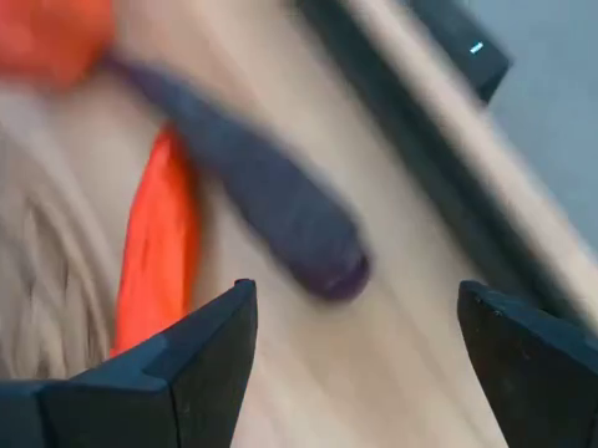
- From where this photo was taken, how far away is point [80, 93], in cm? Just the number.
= 22.1
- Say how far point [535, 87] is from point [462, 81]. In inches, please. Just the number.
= 2.1
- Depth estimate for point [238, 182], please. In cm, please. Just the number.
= 16.7
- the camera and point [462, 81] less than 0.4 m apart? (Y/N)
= Y.
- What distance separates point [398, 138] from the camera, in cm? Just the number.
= 17.6
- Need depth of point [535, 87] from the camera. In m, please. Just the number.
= 0.199
